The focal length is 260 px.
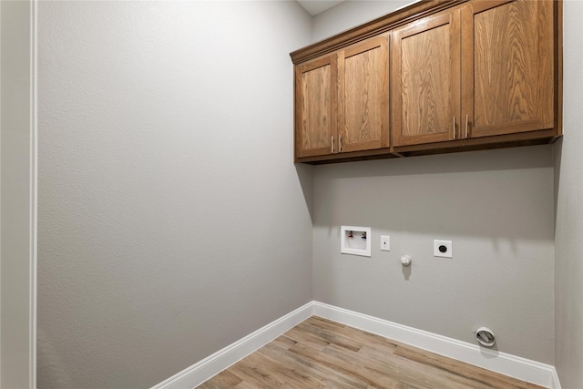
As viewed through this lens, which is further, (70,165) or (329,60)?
(329,60)

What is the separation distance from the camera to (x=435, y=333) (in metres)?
1.92

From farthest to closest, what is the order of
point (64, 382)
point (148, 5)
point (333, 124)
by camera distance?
point (333, 124) → point (148, 5) → point (64, 382)

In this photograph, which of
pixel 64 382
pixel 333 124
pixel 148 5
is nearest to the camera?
pixel 64 382

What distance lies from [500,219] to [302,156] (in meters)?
1.46

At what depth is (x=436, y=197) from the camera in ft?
6.34

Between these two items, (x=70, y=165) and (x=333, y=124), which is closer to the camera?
(x=70, y=165)

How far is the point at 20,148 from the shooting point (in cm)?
67

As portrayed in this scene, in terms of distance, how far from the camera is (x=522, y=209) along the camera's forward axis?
5.36ft

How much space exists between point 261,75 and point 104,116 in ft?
3.83

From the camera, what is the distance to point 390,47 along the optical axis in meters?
1.82

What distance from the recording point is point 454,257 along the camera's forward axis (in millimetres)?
1860

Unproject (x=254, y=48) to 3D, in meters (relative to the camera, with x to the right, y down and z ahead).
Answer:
(-0.28, -1.09, 1.97)

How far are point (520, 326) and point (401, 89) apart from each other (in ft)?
5.47

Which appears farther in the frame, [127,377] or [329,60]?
[329,60]

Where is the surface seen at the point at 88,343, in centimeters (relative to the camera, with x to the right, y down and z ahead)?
(-91, 67, 119)

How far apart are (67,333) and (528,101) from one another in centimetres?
246

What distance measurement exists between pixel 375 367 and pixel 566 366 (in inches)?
37.2

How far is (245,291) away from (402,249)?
124 centimetres

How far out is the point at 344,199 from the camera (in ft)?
7.78

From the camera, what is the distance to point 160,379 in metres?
1.43

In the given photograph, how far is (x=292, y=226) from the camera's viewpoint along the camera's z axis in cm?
233

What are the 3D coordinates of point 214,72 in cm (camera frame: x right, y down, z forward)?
(-50, -79, 170)
